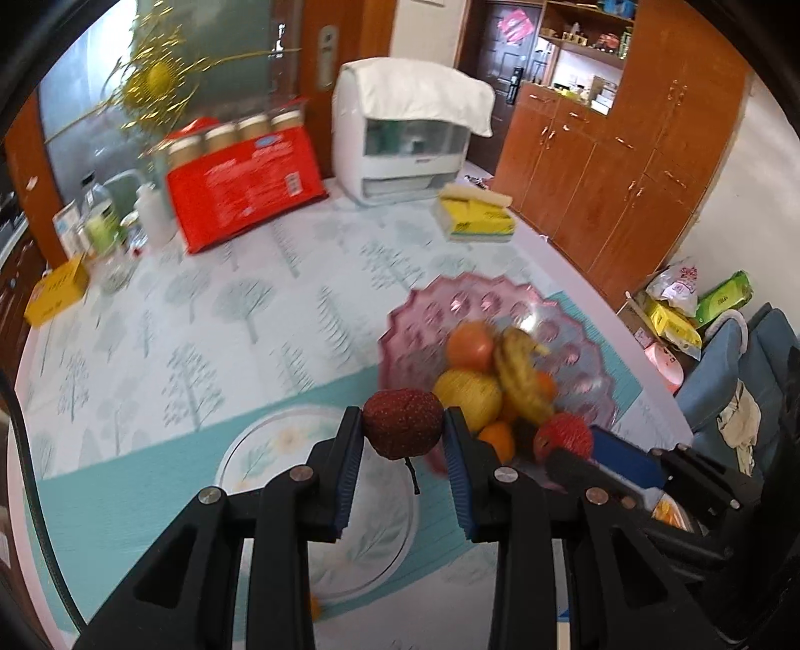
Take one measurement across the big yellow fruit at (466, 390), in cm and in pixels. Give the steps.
True size ≈ 6.7 cm
Edge pixels: (446, 371), (496, 418)
Apparent size = √((496 − 446)² + (418 − 371)²) = 69 px
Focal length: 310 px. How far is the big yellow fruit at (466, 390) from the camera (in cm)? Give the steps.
Depth = focal length × true size ÷ apparent size = 310 × 6.7 ÷ 69 = 30.1 cm
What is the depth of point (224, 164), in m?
0.39
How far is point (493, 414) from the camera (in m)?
0.28
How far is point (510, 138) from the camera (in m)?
1.78
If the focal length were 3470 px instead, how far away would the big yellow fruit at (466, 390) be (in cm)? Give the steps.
Depth = focal length × true size ÷ apparent size = 3470 × 6.7 ÷ 69 = 336.9 cm
